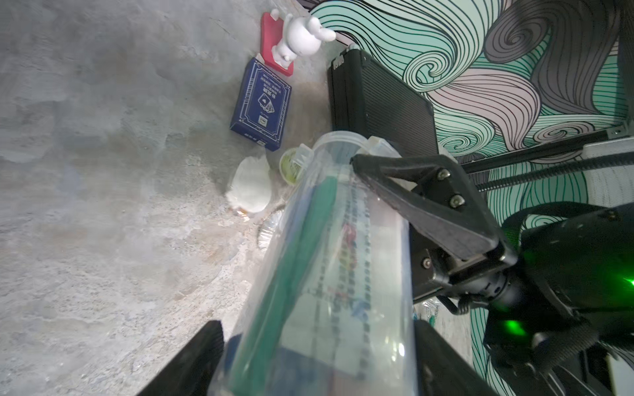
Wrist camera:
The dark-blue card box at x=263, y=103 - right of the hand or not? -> Nope.
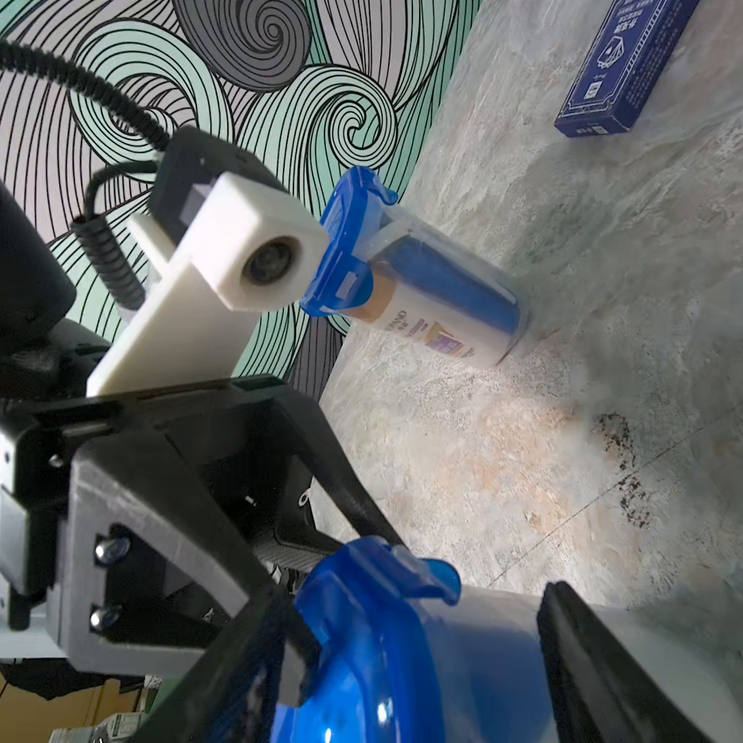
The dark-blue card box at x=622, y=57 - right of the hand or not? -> Yep.
